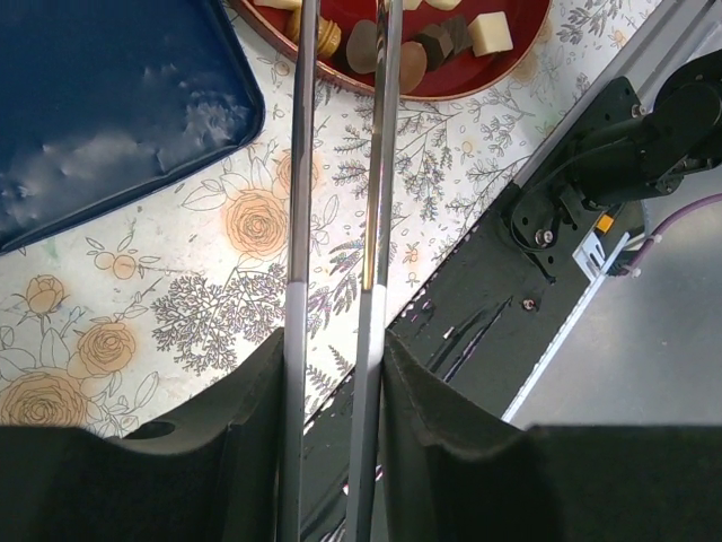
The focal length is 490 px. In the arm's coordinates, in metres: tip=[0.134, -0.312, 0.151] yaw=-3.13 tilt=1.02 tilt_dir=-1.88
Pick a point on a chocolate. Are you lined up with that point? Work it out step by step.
Chocolate: at (433, 38)
Going straight down, the gripper lands at: (224, 325)
Error right in the image ≈ 0.126 m
Error up in the image ≈ 0.189 m
Image right, in the arm's axes = (cos(yaw), sin(yaw)) = (cos(-3.13), sin(-3.13)) = (-1.000, -0.012)
Image up, in the arm's axes = (-sin(yaw), cos(yaw)) = (0.012, -1.000)
Move = error right * image right + error up * image up = 0.126 * (-1.000, -0.012) + 0.189 * (0.012, -1.000) = (-0.124, -0.191) m
Target = tip + move = (0.134, -0.312) + (-0.124, -0.191) = (0.010, -0.503) m
Length of the move = sqrt((-0.124)^2 + (-0.191)^2) = 0.228 m
Lined up (within 0.02 m)? 0.228 >= 0.02, so no
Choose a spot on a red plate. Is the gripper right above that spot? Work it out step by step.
Red plate: at (470, 73)
Going straight down, the gripper lands at: (224, 325)
Error right in the image ≈ 0.177 m
Error up in the image ≈ 0.185 m
Image right, in the arm's axes = (cos(yaw), sin(yaw)) = (cos(-3.13), sin(-3.13)) = (-1.000, -0.012)
Image up, in the arm's axes = (-sin(yaw), cos(yaw)) = (0.012, -1.000)
Move = error right * image right + error up * image up = 0.177 * (-1.000, -0.012) + 0.185 * (0.012, -1.000) = (-0.175, -0.187) m
Target = tip + move = (0.134, -0.312) + (-0.175, -0.187) = (-0.041, -0.499) m
Length of the move = sqrt((-0.175)^2 + (-0.187)^2) = 0.256 m
Lined up (within 0.02 m)? 0.256 >= 0.02, so no
